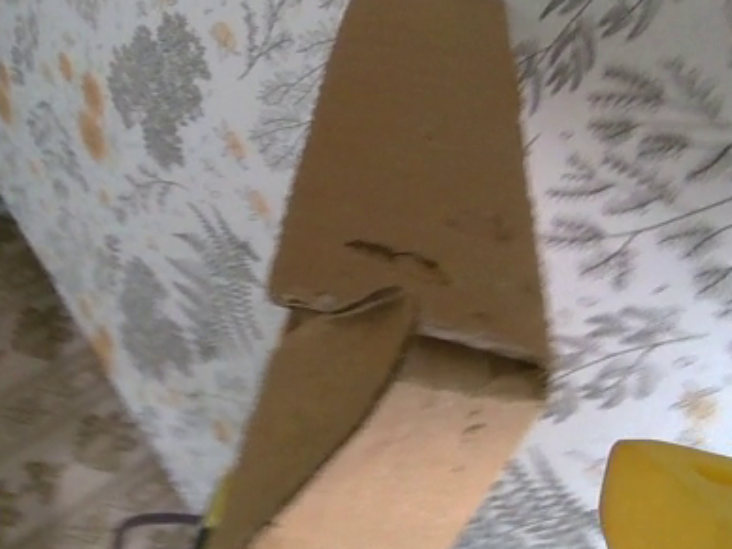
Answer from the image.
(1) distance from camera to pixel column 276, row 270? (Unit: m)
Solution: 0.141 m
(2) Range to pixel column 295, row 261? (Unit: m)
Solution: 0.143 m
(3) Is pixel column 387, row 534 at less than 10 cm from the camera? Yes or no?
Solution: no
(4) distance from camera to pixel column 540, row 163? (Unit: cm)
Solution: 27.2 cm
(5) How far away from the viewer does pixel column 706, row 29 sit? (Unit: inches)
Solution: 8.4 in
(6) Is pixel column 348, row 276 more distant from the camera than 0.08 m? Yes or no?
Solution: yes
